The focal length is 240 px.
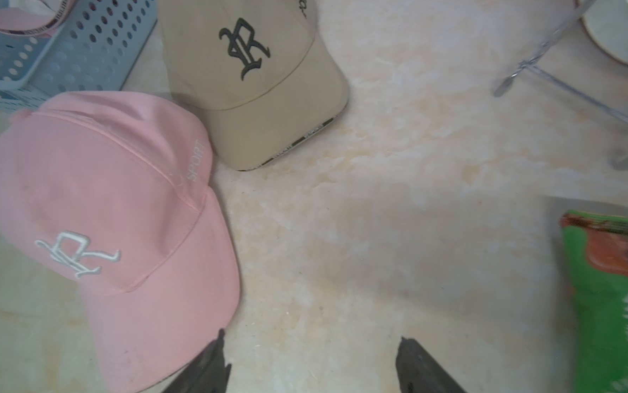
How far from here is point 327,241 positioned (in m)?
0.223

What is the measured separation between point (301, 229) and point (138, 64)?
34.7cm

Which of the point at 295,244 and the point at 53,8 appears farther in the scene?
the point at 53,8

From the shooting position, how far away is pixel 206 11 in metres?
0.225

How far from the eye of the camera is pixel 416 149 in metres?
0.236

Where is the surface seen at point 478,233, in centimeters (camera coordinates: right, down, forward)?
(14.0, 3.0, 20.1)

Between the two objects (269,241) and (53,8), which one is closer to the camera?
(269,241)

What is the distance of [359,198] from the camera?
23.1cm

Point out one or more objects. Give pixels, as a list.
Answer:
- green snack bag (610,294)

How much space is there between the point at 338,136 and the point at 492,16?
211 millimetres

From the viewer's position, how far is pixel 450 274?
19.5cm

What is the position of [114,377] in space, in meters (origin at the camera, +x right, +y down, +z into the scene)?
(-0.178, 0.151, 0.203)

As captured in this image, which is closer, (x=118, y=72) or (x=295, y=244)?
(x=295, y=244)

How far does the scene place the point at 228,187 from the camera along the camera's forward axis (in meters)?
0.263

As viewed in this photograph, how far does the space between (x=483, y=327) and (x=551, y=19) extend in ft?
0.976

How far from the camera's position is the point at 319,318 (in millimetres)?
202

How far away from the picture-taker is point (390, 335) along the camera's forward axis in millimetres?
188

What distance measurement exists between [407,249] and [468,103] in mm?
152
